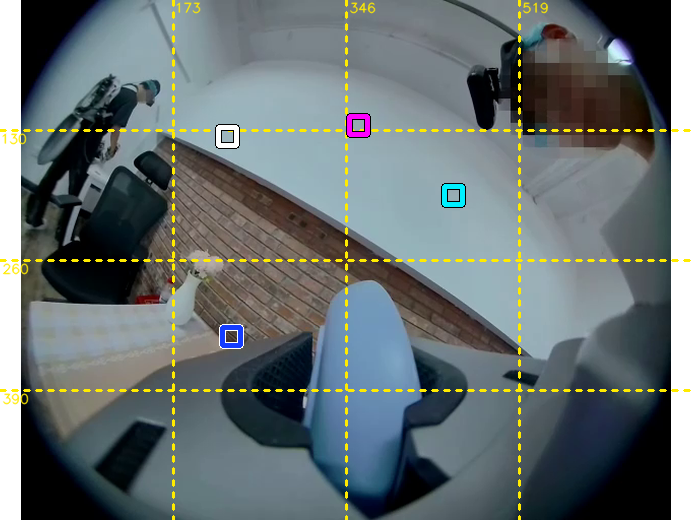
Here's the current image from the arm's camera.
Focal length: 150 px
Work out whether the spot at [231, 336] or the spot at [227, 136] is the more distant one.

the spot at [227, 136]

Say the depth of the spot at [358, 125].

80.4 centimeters

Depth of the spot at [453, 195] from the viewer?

73.4 centimeters

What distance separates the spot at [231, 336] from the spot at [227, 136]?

127.6 centimeters

